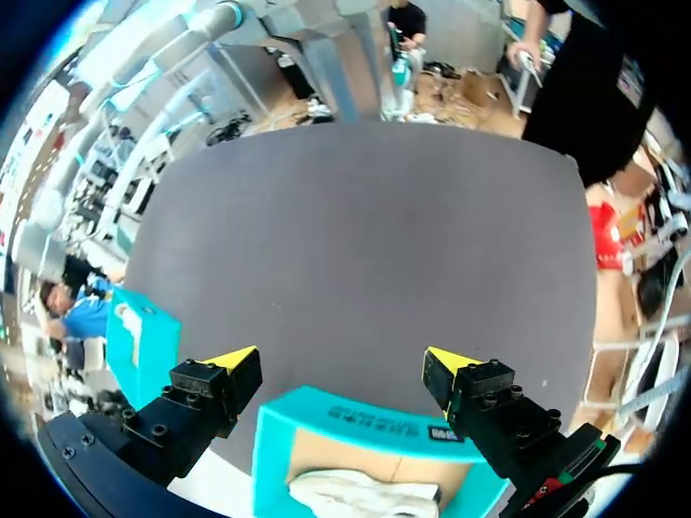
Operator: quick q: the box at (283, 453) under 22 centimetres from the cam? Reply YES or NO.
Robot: NO
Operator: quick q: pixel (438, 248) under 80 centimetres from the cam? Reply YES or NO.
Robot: YES
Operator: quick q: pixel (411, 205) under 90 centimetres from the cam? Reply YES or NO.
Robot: YES
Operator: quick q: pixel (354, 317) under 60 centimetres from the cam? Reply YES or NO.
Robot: YES
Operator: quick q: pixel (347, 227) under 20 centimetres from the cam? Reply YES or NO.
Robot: NO
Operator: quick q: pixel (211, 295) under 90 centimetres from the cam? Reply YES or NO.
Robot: YES
